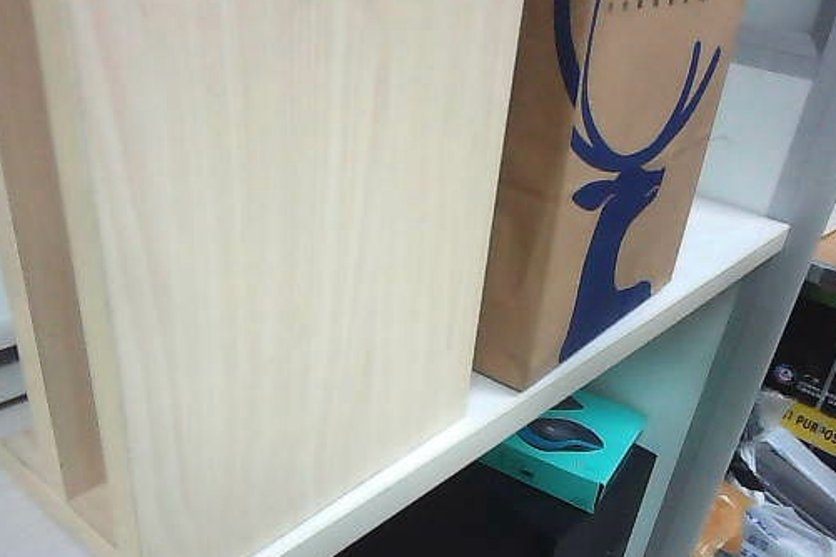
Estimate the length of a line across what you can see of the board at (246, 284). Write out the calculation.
True span ≈ 20.2 cm
Edges: (7, 284), (481, 284)
Span in the image = 481 - 7 = 474 px
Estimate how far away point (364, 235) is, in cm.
28.9
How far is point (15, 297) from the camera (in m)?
0.27
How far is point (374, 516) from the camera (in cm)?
35.6
